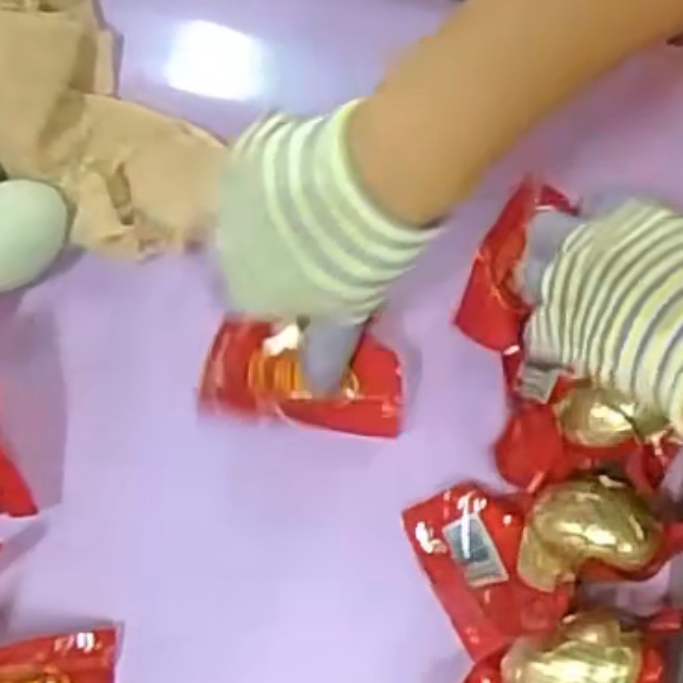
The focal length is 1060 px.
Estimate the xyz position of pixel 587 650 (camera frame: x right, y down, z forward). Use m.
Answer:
(0.103, 0.129, 0.442)

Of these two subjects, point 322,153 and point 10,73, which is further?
point 10,73

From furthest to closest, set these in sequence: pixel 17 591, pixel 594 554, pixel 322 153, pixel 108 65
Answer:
1. pixel 108 65
2. pixel 17 591
3. pixel 594 554
4. pixel 322 153

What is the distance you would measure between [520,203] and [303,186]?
0.475 feet

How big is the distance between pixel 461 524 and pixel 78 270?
22.3cm

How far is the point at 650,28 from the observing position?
350 mm

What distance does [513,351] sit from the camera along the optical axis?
0.505m

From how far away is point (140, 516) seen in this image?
52.1 cm

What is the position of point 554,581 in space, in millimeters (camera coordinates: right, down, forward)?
(93, 105, 460)

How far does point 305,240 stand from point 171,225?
133mm

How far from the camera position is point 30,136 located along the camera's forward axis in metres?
0.532

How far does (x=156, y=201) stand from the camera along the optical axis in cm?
54.2

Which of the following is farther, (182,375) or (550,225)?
(182,375)

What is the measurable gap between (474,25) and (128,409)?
0.262 metres

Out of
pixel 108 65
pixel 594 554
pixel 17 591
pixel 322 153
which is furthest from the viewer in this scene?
pixel 108 65

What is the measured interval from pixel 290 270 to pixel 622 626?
0.203 meters

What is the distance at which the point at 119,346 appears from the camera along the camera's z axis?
0.528 meters

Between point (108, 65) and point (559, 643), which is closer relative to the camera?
point (559, 643)

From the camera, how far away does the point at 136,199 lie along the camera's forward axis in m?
0.543

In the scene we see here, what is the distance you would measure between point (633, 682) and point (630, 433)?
4.10 inches

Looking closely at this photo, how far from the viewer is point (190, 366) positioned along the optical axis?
53.3 cm

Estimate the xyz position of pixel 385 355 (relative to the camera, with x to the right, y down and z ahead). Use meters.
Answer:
(0.021, 0.006, 0.499)

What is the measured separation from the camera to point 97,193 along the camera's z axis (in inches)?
20.61
